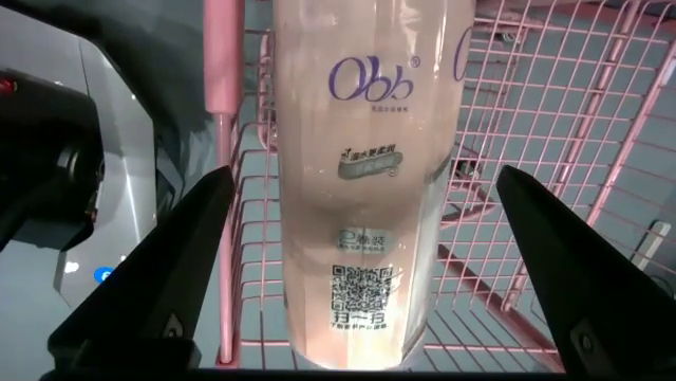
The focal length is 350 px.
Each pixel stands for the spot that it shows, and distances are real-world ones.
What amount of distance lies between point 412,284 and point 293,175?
74 mm

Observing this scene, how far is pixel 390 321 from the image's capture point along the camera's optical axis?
163 mm

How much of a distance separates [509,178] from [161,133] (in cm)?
69.1

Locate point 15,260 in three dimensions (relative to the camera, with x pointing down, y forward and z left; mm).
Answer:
(183, 883, 836)

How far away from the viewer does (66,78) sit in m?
0.557

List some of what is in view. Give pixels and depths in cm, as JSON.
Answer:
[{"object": "cart pack", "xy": [359, 212], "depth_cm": 13.7}]

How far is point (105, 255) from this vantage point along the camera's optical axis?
677mm

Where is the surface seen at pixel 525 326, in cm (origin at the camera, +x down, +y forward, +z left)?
(17.0, 42.8, -23.4)

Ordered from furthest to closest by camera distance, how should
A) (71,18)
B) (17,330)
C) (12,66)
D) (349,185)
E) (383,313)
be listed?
(17,330), (71,18), (12,66), (383,313), (349,185)

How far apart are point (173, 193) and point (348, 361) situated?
0.667 m

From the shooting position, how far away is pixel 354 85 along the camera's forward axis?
0.117 meters

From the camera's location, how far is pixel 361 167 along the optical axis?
0.129 m

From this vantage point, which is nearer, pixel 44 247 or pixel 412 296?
pixel 412 296

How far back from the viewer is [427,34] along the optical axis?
4.44 inches

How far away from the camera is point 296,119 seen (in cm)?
13.2

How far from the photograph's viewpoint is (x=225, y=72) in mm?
138

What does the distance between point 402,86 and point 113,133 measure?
64.8 cm

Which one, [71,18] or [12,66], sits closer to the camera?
[12,66]
